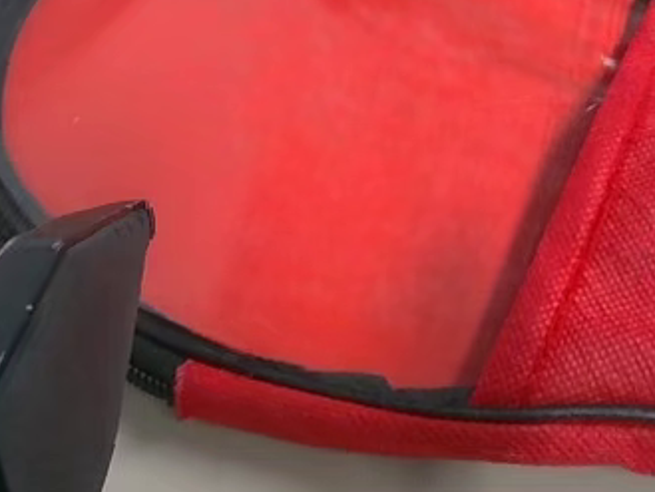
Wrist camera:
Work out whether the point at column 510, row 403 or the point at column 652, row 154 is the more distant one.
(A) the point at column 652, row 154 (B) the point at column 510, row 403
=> A
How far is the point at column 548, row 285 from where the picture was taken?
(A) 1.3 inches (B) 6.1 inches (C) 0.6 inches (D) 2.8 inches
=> B
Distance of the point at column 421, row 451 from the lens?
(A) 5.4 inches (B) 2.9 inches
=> A
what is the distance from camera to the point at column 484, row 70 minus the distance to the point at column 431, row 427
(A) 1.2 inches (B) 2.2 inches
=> B
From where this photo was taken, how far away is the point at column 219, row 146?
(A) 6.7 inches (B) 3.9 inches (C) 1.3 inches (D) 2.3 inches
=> A
